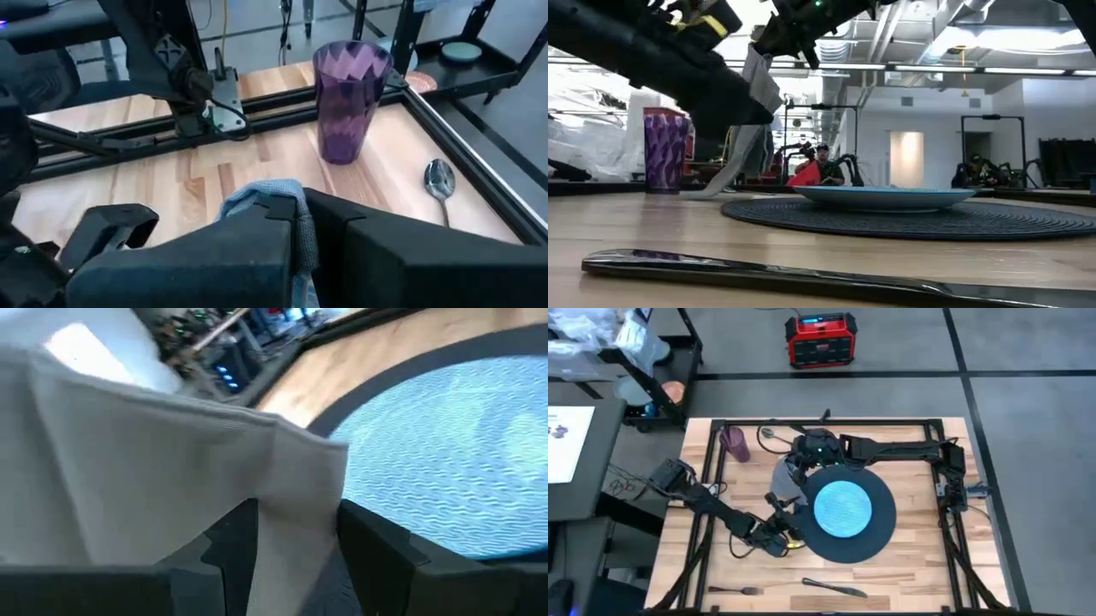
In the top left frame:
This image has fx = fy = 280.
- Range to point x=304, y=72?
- approx. 0.583 m
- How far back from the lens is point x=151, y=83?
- approx. 0.366 m
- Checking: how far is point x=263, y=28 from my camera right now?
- approx. 2.223 m
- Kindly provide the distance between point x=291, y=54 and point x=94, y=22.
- approx. 1.542 m
